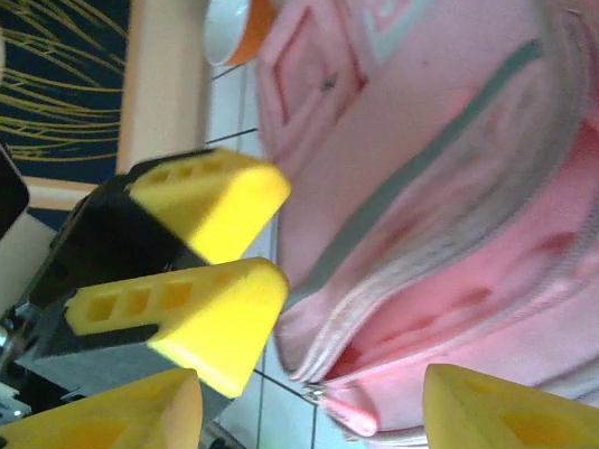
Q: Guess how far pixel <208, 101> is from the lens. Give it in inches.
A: 27.4in
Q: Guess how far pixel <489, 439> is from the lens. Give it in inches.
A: 2.4in
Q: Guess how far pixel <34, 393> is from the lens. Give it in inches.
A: 5.7in
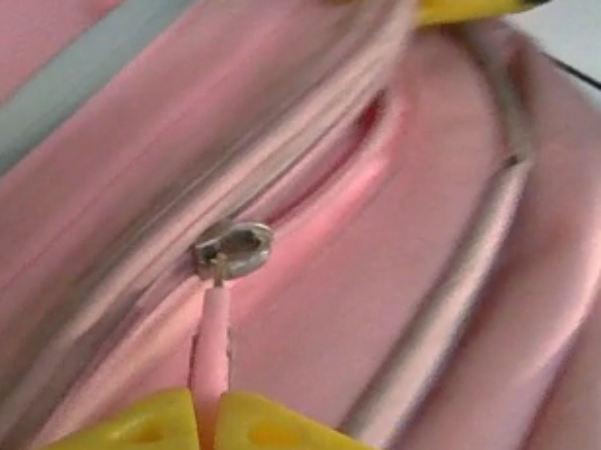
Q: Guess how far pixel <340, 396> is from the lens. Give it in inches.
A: 5.0in
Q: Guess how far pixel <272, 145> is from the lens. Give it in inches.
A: 5.3in
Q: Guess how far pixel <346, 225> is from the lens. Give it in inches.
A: 5.7in
